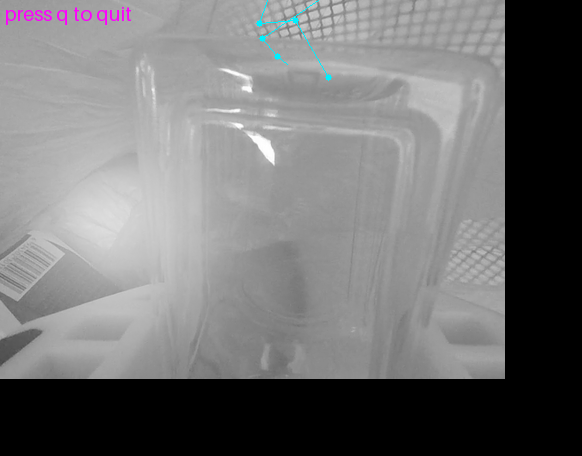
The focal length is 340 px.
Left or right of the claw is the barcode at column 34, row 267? Left.
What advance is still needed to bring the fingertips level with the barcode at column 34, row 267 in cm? Approx. 6.5 cm.
